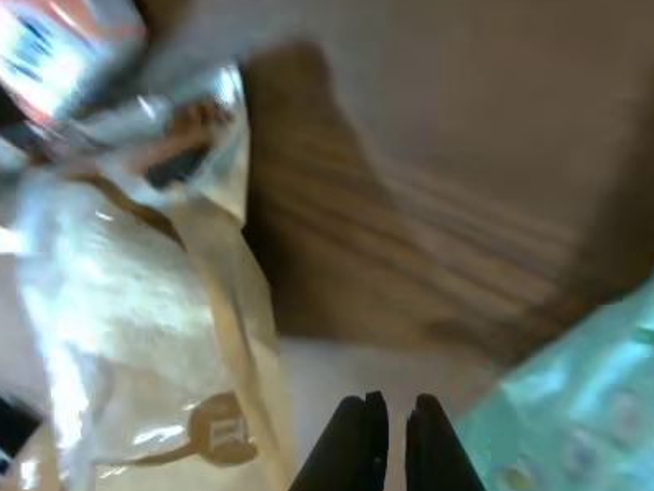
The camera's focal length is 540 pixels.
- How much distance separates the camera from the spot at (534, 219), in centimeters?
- 12.6 centimeters
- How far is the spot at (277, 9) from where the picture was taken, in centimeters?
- 13.9 centimeters
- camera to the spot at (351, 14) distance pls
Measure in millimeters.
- 128 millimeters
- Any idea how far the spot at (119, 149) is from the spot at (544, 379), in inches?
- 5.5 inches
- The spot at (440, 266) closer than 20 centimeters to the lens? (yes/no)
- Yes
